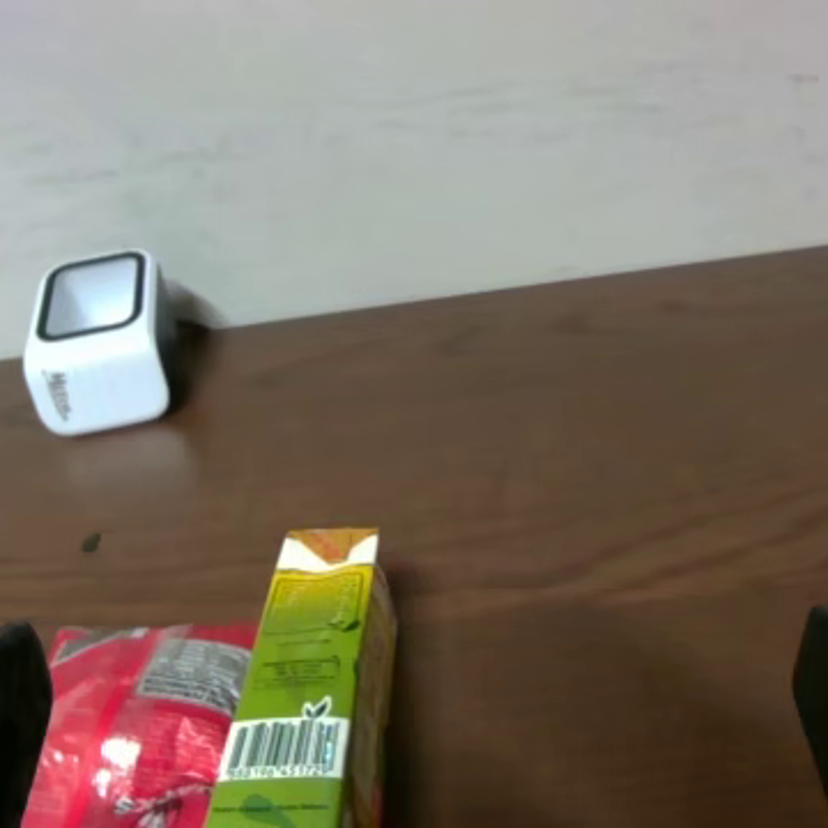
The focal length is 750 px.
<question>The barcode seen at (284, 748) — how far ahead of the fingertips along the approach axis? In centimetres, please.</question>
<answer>It's 8.3 cm.</answer>
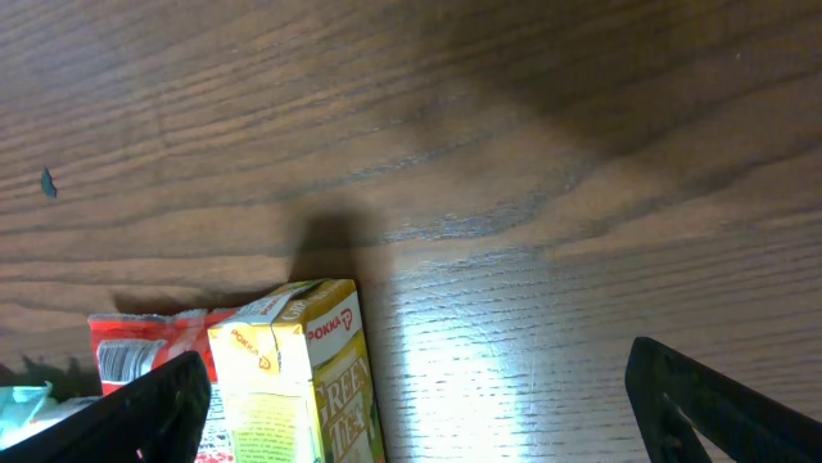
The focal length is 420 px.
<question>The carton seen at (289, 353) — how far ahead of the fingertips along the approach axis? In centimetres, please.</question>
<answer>It's 3.9 cm.</answer>
